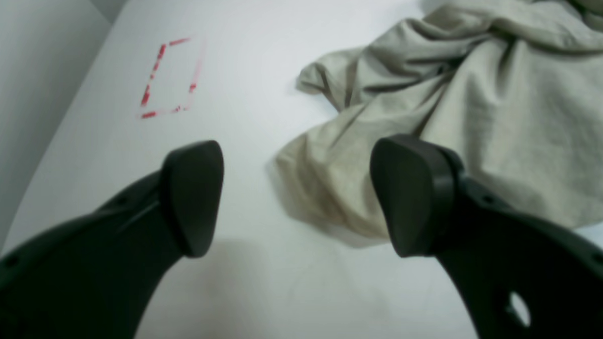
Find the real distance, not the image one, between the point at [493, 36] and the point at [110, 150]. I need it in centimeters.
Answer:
Taking depth into account, the point at [493, 36] and the point at [110, 150] are 39.5 cm apart.
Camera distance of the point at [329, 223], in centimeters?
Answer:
Looking through the camera, the point at [329, 223] is about 20.8 cm away.
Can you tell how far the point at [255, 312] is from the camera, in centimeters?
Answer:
The point at [255, 312] appears at a camera distance of 19.6 cm.
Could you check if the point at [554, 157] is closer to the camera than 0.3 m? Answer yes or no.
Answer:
yes
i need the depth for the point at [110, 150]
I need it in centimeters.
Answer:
The point at [110, 150] has a depth from the camera of 32.9 cm.
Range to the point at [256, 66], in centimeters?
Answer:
The range from the camera to the point at [256, 66] is 32.1 cm.
